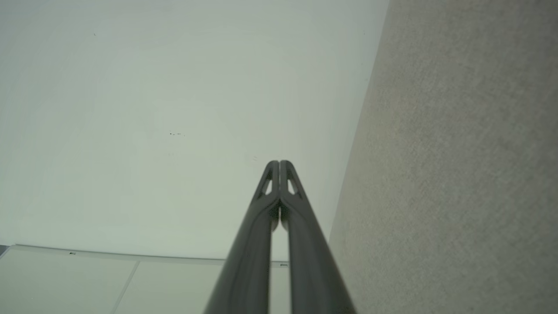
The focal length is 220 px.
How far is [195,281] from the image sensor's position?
839 mm

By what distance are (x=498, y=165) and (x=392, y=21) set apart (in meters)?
0.23

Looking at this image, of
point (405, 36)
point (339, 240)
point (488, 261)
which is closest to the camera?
point (488, 261)

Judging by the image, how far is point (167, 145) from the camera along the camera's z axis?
0.70 m

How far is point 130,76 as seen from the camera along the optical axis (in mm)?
571

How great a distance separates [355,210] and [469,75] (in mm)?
285

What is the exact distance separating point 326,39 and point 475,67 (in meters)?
0.41

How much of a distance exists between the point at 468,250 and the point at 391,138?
0.14 metres

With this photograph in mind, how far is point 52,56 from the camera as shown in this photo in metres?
0.54

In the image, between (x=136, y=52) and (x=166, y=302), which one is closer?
(x=136, y=52)

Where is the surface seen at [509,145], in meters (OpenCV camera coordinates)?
(0.145, -0.006, 0.126)

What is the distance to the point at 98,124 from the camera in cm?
66.4

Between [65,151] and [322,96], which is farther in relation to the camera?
[65,151]

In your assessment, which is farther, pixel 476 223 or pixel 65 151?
pixel 65 151

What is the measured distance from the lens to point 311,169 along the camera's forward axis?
0.73 m

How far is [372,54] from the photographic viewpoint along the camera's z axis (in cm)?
51.0

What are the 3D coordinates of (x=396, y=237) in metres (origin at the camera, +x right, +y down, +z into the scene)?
(0.142, 0.099, 0.251)

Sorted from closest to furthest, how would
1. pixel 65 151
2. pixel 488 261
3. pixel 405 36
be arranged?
pixel 488 261 → pixel 405 36 → pixel 65 151

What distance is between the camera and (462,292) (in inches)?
6.27

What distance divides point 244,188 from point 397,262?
24.19 inches

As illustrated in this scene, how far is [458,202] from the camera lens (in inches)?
6.47

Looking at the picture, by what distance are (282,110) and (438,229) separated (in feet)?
1.59

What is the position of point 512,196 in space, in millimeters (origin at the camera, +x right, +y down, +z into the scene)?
(146, 26, 125)
